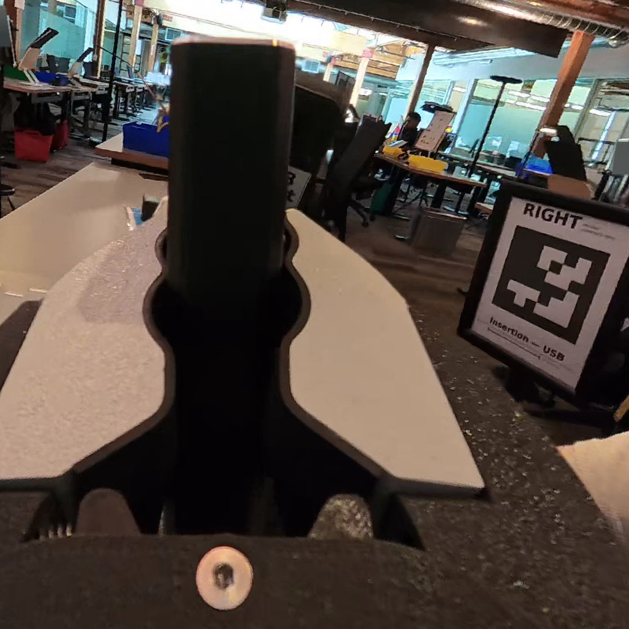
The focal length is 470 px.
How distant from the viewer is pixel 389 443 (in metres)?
0.074

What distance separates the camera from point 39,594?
48mm

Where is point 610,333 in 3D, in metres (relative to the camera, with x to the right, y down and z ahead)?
(0.417, 0.015, 0.791)

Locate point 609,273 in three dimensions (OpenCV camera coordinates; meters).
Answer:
(0.416, -0.072, 0.776)

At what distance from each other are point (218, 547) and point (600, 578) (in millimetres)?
44

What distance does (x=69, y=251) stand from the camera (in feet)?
2.976

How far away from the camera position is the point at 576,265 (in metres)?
0.811

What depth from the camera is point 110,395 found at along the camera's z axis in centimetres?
7.1

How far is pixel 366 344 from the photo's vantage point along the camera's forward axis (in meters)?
0.089

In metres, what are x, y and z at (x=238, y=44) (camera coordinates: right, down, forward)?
(-0.014, -0.050, 0.079)

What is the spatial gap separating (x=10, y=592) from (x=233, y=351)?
0.197 ft

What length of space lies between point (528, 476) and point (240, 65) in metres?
0.080

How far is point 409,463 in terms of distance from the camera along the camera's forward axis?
7.2 centimetres

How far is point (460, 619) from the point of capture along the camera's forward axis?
0.180 feet

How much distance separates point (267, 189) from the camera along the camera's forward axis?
3.58 inches
